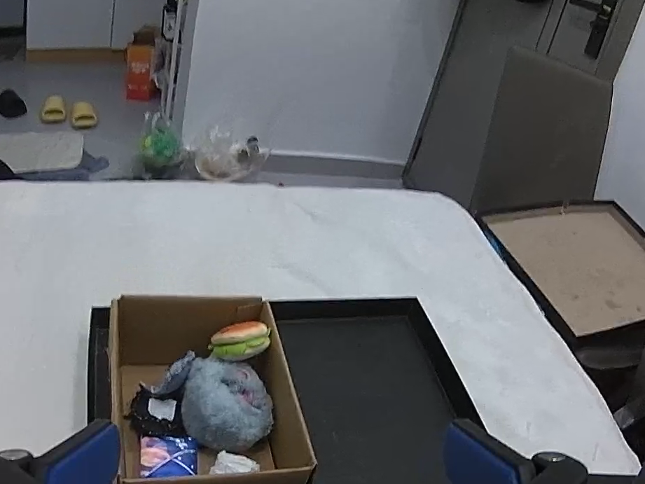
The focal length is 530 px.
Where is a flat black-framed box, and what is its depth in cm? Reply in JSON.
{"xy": [577, 262], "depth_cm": 89.8}
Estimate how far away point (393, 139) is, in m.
1.95
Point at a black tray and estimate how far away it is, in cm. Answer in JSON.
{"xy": [360, 367], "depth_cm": 61.1}
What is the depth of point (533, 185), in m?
1.04
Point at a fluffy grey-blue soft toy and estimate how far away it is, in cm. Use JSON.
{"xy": [227, 403], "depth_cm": 45.0}
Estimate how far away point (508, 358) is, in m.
0.67
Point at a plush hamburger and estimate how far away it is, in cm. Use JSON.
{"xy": [241, 341], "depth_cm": 47.8}
